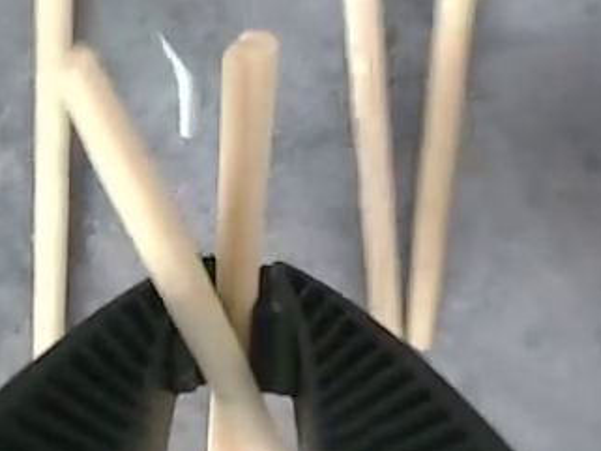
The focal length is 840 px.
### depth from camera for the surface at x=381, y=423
From the lens, the surface at x=381, y=423 is about 0.099 m away.

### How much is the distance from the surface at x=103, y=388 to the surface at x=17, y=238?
As the crow flies, the surface at x=103, y=388 to the surface at x=17, y=238 is 0.068 m.

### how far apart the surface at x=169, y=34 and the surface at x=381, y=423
The real-world distance between the surface at x=169, y=34 and the surface at x=381, y=423 is approximately 0.078 m.

